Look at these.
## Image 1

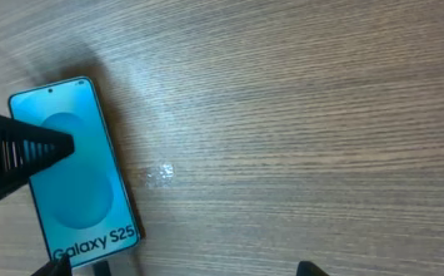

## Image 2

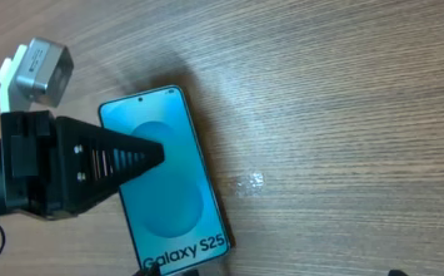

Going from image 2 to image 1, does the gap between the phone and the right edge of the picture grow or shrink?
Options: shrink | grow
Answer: grow
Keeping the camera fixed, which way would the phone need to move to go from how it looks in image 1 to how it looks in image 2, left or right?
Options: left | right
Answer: right
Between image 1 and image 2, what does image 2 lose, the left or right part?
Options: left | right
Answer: right
